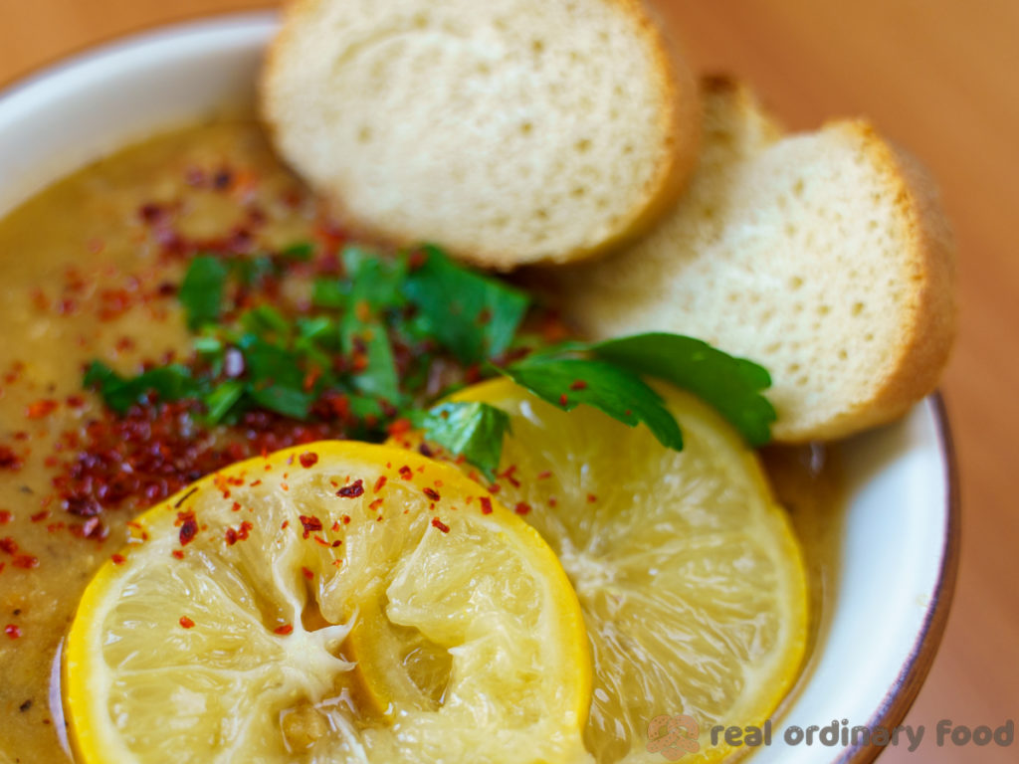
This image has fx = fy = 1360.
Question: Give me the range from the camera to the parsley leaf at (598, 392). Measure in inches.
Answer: 5.7 in

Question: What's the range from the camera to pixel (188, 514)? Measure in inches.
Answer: 5.4 in

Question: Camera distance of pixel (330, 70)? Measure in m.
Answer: 0.177 m

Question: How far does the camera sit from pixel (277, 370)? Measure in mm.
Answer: 157 mm

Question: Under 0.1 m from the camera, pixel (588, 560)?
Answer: no

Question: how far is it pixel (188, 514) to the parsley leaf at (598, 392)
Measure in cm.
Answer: 4.5 cm

